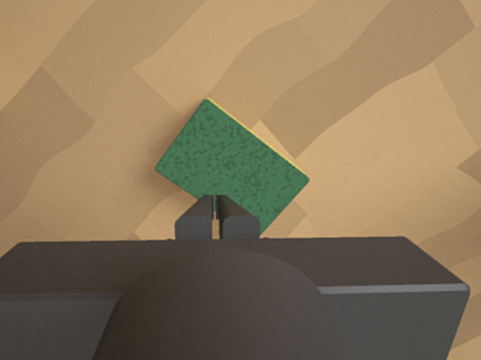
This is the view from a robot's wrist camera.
[INFO] remaining fingertip advance to the spot at pixel [58, 162] (cm): 11
[INFO] the sponge at [231, 164] L/R of the fingertips: right
[INFO] approach-axis distance from fingertips to the sponge at [231, 164] (cm): 7
[INFO] the spot at pixel [58, 162] L/R of the fingertips: left
[INFO] the spot at pixel [32, 69] lateral side vs the fingertips: left
